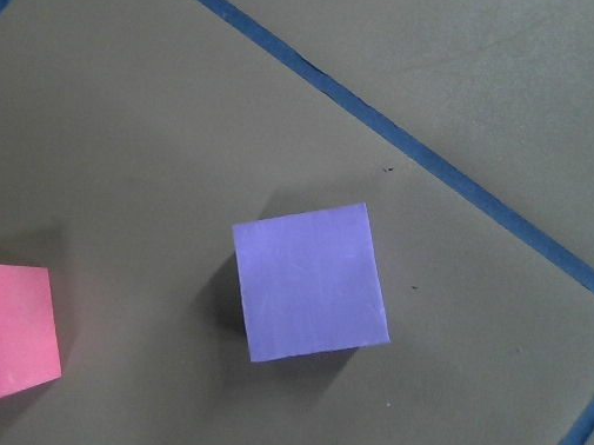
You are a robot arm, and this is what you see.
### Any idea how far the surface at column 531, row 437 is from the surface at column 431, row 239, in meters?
0.111 meters

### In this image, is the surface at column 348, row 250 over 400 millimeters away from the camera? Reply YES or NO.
NO

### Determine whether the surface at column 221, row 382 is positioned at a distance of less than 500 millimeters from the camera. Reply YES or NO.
YES

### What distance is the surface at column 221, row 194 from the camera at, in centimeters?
29.8 centimeters

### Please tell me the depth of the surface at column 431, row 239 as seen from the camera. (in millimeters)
291 millimeters

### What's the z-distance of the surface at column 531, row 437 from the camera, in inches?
10.9 inches

